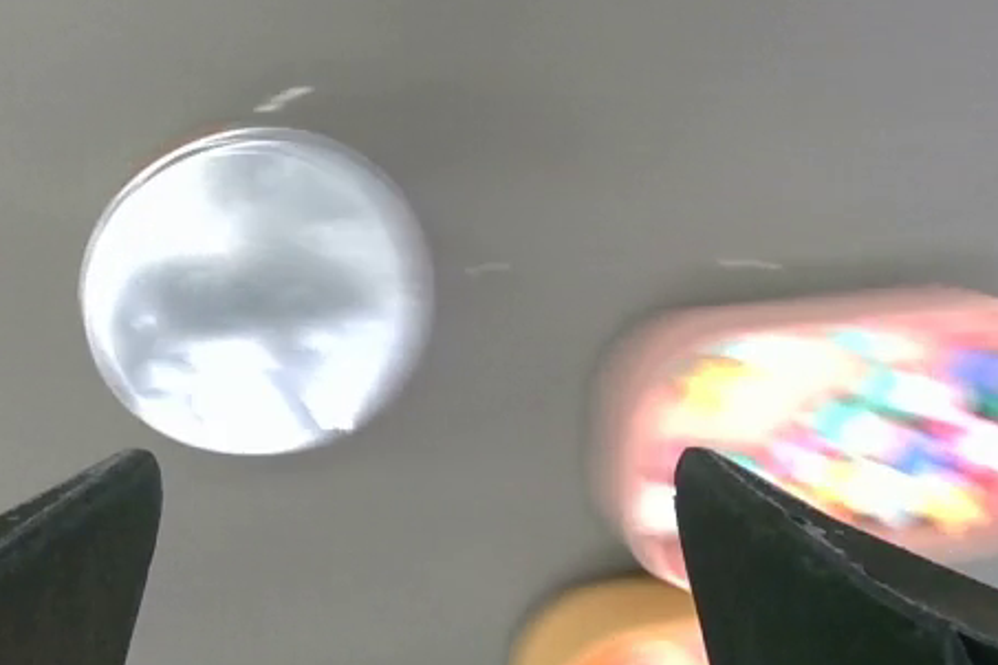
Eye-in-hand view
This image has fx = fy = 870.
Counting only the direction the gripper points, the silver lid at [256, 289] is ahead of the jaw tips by 2.9 in.
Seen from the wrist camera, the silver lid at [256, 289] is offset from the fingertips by 1.7 in left.
